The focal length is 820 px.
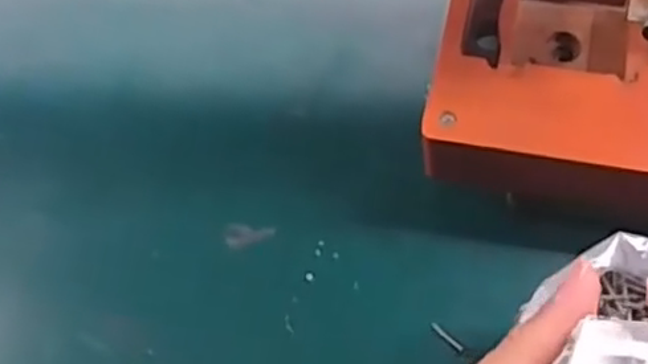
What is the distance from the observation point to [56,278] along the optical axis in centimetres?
41.5

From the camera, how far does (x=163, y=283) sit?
405mm

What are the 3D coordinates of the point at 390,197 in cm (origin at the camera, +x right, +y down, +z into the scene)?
(3.3, 0.7, 40.3)

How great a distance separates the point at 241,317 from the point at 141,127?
117mm

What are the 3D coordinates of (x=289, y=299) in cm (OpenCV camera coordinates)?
(-1.4, 5.3, 39.4)

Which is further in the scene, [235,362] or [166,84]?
[166,84]

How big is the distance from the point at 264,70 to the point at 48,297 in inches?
5.88

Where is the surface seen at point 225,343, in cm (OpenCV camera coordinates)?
(-4.1, 7.1, 39.1)

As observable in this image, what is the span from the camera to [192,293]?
40.2 cm

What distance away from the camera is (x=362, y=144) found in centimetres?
41.8

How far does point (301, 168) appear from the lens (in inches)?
16.49

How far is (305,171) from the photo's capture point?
0.42 m

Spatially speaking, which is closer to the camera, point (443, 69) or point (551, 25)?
point (443, 69)

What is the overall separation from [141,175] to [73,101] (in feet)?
0.20

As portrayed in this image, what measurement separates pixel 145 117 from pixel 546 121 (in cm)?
21.4

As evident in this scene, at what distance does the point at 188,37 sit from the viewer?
47.7cm

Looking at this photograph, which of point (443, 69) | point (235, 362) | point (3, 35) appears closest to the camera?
point (443, 69)

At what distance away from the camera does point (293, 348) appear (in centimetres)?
38.6

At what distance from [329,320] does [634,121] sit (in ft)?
0.54

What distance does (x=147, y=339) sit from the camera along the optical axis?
398 millimetres

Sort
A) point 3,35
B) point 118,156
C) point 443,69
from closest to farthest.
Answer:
1. point 443,69
2. point 118,156
3. point 3,35
